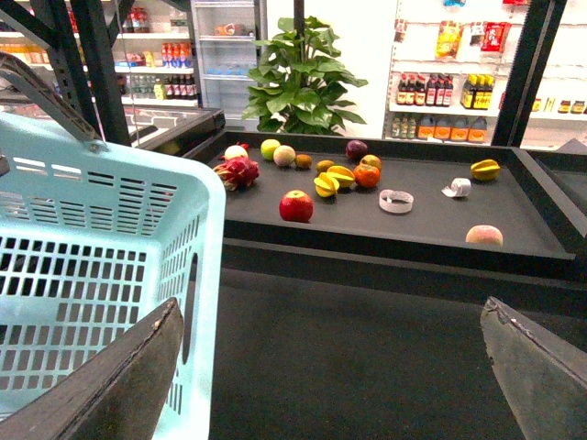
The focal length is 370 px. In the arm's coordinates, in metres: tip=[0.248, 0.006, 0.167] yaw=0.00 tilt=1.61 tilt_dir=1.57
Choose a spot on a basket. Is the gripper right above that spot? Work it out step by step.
Basket: at (100, 275)
Spot straight below the gripper: below the image
Offset right in the image ≈ -0.258 m
Offset up in the image ≈ 0.296 m
Image right, in the arm's axes = (cos(yaw), sin(yaw)) = (cos(0.00), sin(0.00)) = (1.000, 0.000)
Image up, in the arm's axes = (-sin(yaw), cos(yaw)) = (0.000, 1.000)
Move = offset right * image right + offset up * image up = -0.258 * (1.000, 0.000) + 0.296 * (0.000, 1.000) = (-0.258, 0.296) m
Target = tip + move = (0.248, 0.006) + (-0.258, 0.296) = (-0.010, 0.302) m
Length of the move = sqrt((-0.258)^2 + 0.296^2) = 0.393 m
Lined up (within 0.02 m)? 0.393 >= 0.02, so no
